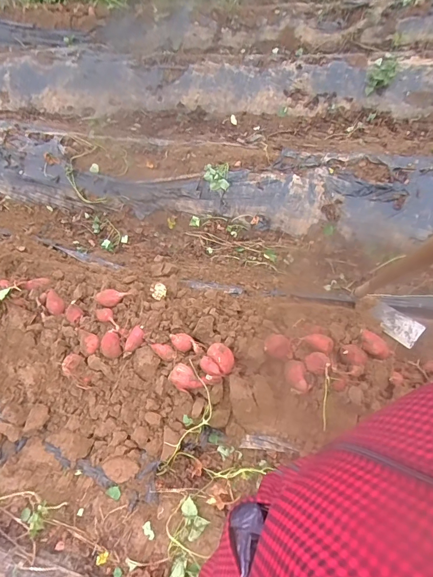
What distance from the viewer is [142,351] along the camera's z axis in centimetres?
143.9

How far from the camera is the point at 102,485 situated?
1369mm

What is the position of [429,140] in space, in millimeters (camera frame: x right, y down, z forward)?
(1226, -854, 2153)

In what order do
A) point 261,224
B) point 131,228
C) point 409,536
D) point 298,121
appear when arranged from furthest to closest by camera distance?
point 298,121 → point 131,228 → point 261,224 → point 409,536

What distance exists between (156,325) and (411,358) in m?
0.95

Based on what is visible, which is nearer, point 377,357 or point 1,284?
point 377,357

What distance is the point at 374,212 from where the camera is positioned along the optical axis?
1.80 meters

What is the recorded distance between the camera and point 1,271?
5.746 feet

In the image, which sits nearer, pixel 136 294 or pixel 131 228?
pixel 136 294

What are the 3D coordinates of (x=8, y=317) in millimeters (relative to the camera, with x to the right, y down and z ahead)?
(-885, 122, 1587)

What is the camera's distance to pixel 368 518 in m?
0.22

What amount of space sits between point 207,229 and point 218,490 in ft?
4.08

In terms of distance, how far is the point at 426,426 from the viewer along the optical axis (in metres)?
0.27

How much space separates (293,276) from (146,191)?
0.96 meters

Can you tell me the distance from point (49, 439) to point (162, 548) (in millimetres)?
602

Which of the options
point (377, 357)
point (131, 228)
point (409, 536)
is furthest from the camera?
point (131, 228)

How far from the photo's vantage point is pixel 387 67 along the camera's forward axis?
2198 mm

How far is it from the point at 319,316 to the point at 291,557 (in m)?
1.31

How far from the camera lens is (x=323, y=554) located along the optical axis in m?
0.21

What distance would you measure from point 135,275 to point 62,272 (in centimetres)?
35.7

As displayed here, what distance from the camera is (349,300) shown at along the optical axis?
165.7cm

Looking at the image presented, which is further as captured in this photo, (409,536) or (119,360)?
(119,360)

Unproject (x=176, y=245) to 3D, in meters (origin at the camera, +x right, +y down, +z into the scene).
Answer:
(-0.217, -0.236, 2.031)
